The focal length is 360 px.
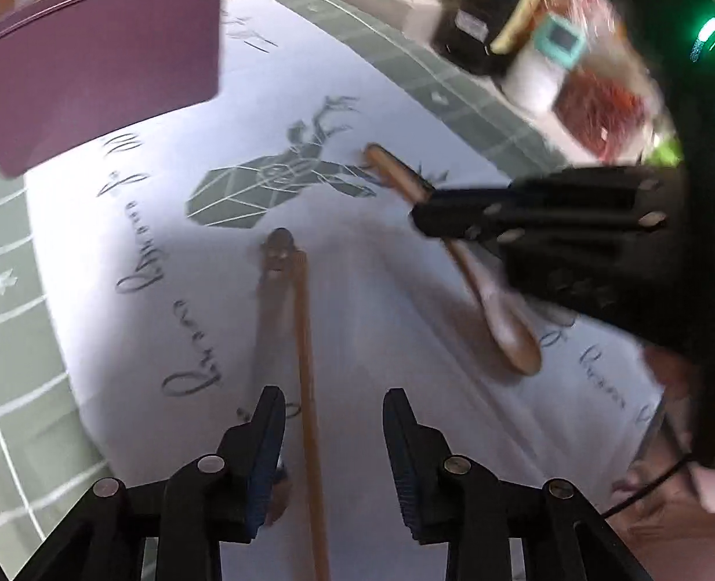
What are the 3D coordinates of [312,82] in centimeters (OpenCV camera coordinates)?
(-3.4, -16.8, 25.2)

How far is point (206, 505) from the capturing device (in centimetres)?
5.8

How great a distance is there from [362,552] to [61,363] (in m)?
0.159

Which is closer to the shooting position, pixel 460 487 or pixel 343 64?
pixel 460 487

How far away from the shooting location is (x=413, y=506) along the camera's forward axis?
6.4cm

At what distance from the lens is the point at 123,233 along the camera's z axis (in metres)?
0.158

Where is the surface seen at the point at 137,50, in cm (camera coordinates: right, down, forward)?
(-13.0, -15.0, 15.0)

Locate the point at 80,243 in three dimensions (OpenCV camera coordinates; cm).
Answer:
(-14.9, -2.7, 14.9)

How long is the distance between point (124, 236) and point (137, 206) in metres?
0.021

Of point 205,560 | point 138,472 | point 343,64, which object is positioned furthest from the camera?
point 343,64

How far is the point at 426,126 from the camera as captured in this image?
256 millimetres

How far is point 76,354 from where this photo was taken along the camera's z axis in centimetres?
12.4

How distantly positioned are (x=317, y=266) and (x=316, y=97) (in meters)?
0.152

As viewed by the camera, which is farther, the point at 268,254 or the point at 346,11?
the point at 346,11

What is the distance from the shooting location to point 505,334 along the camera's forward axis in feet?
0.532

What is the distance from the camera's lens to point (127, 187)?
172mm

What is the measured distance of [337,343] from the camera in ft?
0.523

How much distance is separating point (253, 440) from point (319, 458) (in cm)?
6.3

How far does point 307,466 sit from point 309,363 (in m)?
0.045

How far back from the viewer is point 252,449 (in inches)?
3.05

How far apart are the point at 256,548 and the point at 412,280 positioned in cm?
14.7

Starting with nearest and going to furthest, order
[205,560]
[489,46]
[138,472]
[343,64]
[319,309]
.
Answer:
[205,560]
[138,472]
[319,309]
[343,64]
[489,46]

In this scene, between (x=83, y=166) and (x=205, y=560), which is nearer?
(x=205, y=560)
